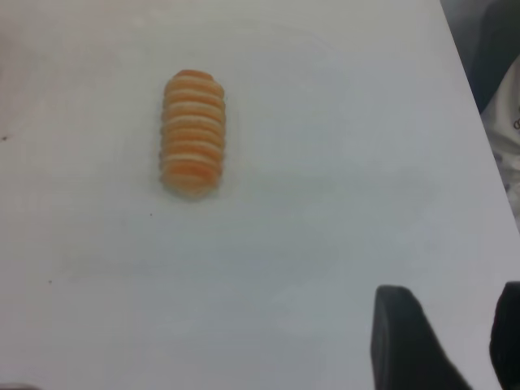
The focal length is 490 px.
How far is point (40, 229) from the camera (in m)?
0.46
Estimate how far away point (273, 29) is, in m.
0.61
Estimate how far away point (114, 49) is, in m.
0.58
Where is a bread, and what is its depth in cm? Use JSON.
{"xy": [193, 107], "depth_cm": 49.2}
